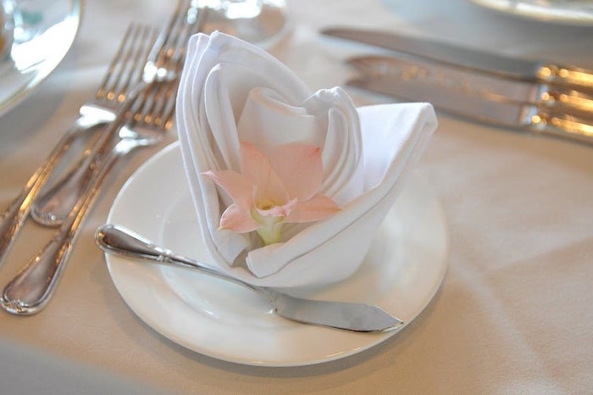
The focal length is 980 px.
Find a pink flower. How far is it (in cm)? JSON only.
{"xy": [274, 189], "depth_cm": 45.9}
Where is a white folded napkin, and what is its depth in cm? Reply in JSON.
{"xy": [273, 121], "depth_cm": 47.1}
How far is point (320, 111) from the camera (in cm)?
47.6
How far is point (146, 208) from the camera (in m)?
0.534
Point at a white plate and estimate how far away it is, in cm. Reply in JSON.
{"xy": [246, 311], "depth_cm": 48.3}
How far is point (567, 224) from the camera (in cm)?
56.0
